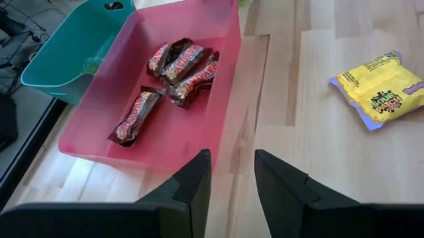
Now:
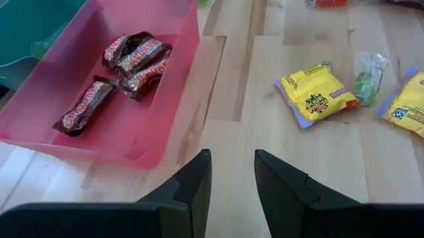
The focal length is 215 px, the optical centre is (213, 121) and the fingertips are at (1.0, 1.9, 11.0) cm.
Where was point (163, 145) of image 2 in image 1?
[215, 153]
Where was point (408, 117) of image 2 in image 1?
out of view
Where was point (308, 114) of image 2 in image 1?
[376, 114]
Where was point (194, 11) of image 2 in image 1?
[236, 13]
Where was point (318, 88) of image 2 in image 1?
[387, 83]
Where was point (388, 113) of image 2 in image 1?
out of view
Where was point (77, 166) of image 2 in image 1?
[132, 175]
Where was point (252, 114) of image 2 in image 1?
[307, 117]
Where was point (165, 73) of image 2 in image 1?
[215, 78]
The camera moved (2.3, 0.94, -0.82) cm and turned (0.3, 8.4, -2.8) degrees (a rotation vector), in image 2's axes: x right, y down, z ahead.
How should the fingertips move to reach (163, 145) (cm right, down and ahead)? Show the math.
Same point in image 1: (215, 153)
Lens distortion: small
With the camera's turn undone = (215, 153) rotated by (-0.3, -8.4, 2.8) degrees = (182, 154)
Parallax in x = 182 - 163 = 19 px
Pixels from centre = 182 - 213 = -31 px
Depth = (focal length * move right - pixels from centre * move ahead) / parallax = (215 * 2.3 - (-31) * (-0.82)) / 19 = (494.5 - 25.42) / 19 = 469.08 / 19 = 24.7 cm
Right of the camera: about -5.8 cm
Down from the camera: about 2.9 cm
Offset = (right, down, depth) - fingertips = (-5.8, 2.9, 24.7) - (1.0, 1.9, 11.0) = (-6.8, 1.0, 13.7) cm
Would the fingertips close on that exact spot? no
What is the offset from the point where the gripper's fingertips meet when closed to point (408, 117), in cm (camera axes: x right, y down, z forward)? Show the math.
Same point in image 1: out of view, so can't triangulate
Depth: about 21.8 cm
Right of the camera: about 20.0 cm
Down from the camera: about -0.4 cm
Offset = (right, down, depth) - fingertips = (20.0, -0.4, 21.8) - (1.0, 1.9, 11.0) = (19.0, -2.3, 10.8) cm
Would the fingertips close on that exact spot? no
